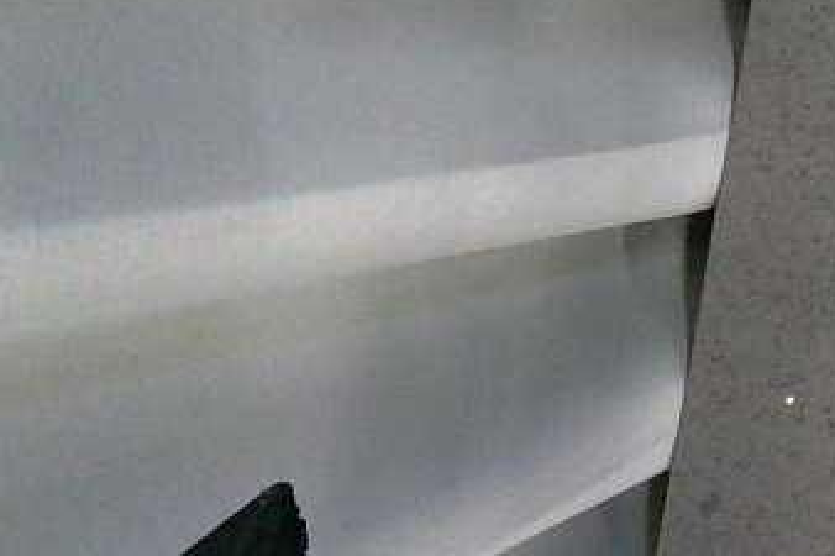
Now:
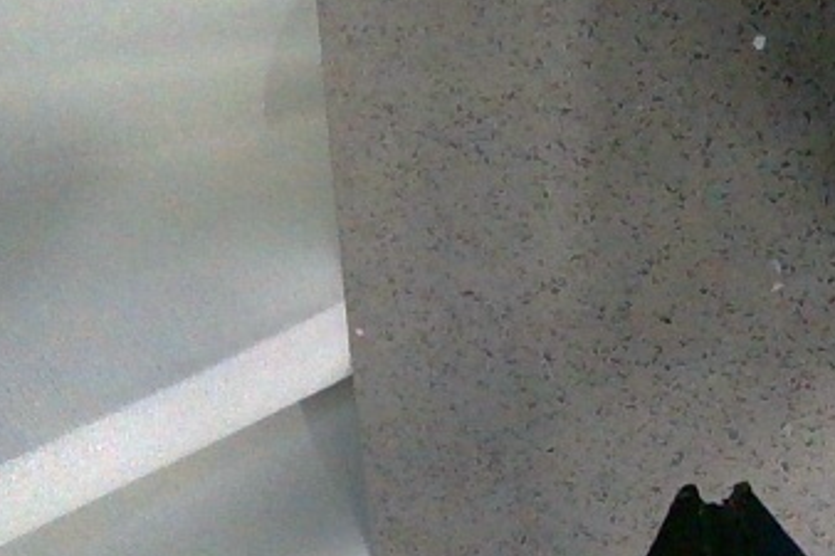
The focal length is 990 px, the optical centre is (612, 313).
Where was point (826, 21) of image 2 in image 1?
out of view
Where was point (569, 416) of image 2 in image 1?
out of view
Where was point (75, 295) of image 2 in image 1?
[552, 55]
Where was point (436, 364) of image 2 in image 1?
[809, 197]
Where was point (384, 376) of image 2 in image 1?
[751, 205]
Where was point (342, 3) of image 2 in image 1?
out of view
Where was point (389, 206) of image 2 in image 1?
[801, 45]
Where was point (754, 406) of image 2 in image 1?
out of view
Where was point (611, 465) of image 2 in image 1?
out of view
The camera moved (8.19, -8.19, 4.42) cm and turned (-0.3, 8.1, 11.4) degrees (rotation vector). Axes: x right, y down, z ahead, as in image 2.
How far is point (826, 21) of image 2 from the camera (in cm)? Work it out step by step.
In image 1: out of view, so can't triangulate
Estimated depth ≈ 27.4 cm
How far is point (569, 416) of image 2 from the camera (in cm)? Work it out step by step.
In image 1: out of view, so can't triangulate
Estimated depth ≈ 36.1 cm
